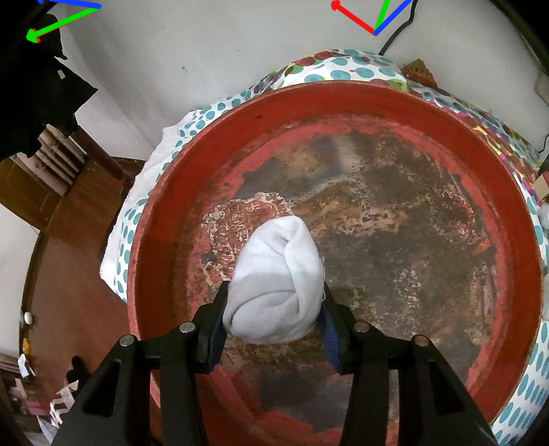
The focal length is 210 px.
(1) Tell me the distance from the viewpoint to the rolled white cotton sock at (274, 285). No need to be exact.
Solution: about 84 millimetres
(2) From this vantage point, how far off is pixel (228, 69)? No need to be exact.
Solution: about 355 millimetres
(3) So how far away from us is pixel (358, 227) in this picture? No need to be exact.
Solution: about 140 millimetres
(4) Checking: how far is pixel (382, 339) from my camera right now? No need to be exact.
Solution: about 64 millimetres
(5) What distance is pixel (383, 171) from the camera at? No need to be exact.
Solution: about 155 millimetres
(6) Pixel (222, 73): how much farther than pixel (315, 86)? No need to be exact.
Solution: about 207 millimetres
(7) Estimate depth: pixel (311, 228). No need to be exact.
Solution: about 145 millimetres
